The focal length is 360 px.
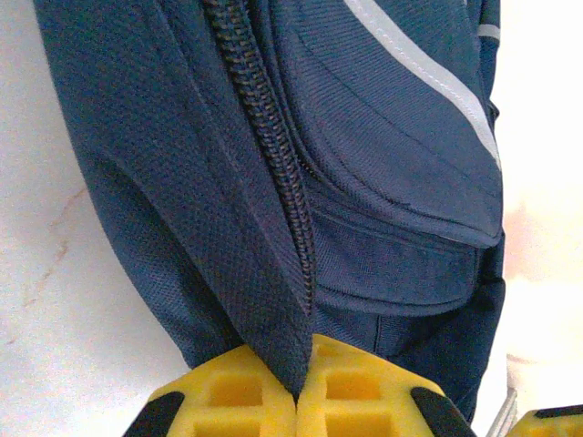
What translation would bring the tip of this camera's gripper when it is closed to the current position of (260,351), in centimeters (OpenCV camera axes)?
(-0.8, -0.7, -2.0)

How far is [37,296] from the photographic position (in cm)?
11.4

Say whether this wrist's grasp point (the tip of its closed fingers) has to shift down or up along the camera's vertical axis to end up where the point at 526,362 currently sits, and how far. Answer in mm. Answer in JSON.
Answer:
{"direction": "down", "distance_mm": 206}

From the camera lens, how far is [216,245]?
2.70 inches

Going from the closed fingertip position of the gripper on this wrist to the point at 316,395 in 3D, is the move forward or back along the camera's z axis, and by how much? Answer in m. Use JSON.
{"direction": "back", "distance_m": 0.031}

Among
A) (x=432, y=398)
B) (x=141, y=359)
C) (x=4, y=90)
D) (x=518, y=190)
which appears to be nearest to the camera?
(x=432, y=398)

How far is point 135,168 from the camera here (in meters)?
0.066

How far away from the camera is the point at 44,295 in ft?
0.378

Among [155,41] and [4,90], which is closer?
[155,41]

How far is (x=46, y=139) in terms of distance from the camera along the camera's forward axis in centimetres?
11.5

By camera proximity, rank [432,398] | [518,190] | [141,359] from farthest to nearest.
1. [518,190]
2. [141,359]
3. [432,398]

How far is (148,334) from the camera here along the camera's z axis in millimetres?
140

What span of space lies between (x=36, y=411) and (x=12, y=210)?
0.214 ft

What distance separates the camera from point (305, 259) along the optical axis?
80 mm

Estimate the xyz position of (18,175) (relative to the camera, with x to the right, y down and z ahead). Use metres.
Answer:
(-0.085, -0.013, 0.110)

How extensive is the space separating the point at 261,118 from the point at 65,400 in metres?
0.118

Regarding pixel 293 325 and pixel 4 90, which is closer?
pixel 293 325

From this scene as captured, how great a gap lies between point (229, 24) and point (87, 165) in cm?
4.0

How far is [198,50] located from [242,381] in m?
0.065

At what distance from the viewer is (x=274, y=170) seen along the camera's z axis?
0.077m

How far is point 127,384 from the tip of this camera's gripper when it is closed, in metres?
0.081

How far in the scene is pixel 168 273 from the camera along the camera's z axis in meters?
0.078

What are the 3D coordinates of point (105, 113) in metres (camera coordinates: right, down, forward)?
(-0.034, -0.019, 0.065)

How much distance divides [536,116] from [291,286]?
1.918 feet

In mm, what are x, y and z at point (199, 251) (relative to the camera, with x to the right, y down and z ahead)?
(-18, 7, 69)

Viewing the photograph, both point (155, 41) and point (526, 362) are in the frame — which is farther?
point (526, 362)

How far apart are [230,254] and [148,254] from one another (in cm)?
2.1
